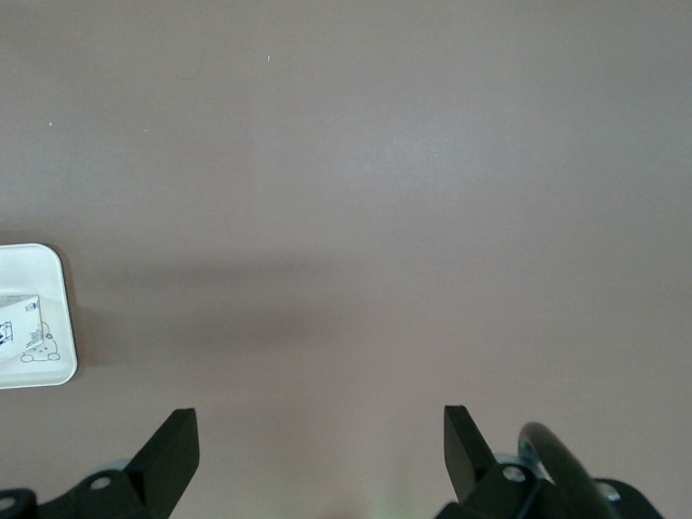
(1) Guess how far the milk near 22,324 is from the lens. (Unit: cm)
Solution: 59.4 cm
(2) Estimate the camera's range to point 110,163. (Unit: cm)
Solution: 60.2 cm
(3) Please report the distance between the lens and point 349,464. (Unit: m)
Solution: 0.679 m
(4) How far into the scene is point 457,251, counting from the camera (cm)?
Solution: 62.9 cm
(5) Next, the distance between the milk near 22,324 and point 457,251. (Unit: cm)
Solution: 64.2 cm
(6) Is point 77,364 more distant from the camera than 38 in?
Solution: no
